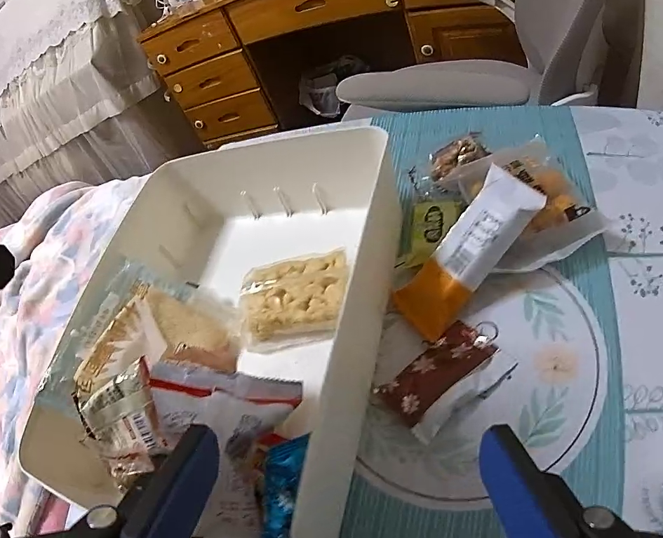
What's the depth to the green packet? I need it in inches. 13.2
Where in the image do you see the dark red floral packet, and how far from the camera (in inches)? (438, 386), 10.0 inches
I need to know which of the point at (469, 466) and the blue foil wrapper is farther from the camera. point at (469, 466)
